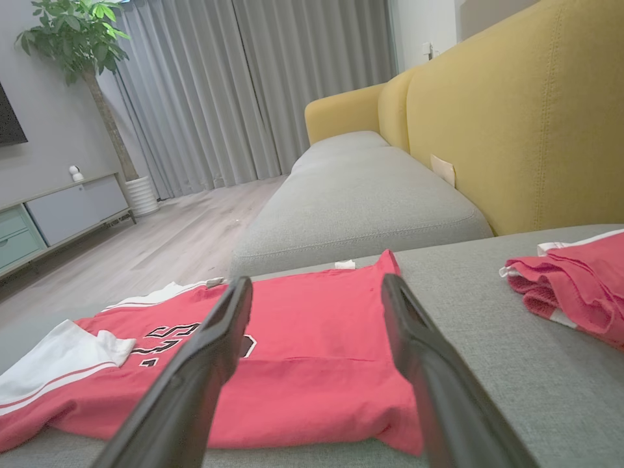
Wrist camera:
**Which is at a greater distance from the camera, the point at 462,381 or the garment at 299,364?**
The garment at 299,364.

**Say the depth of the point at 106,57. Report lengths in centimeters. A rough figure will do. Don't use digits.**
Two hundred eighty centimetres.

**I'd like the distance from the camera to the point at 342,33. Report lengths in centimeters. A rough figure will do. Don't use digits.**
Three hundred thirty-three centimetres.

